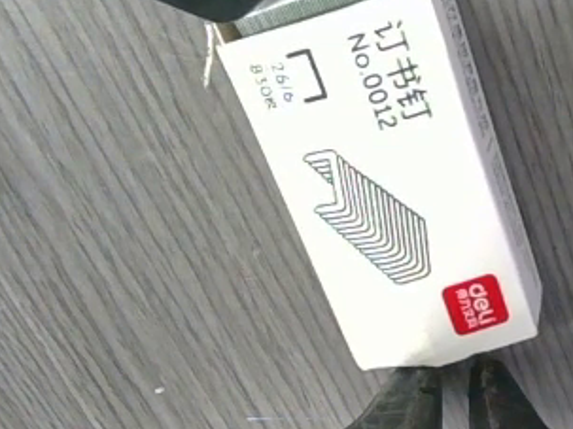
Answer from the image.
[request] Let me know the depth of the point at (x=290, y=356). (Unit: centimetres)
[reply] About 15.6 cm from the camera.
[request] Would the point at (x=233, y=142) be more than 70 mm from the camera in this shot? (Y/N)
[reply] Y
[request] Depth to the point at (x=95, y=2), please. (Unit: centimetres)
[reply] Maybe 13.7 cm.
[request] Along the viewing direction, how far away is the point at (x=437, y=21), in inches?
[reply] Close to 4.1 in.
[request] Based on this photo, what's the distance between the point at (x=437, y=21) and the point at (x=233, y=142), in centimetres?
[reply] Close to 4.7 cm.
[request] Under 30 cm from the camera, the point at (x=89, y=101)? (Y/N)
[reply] Y
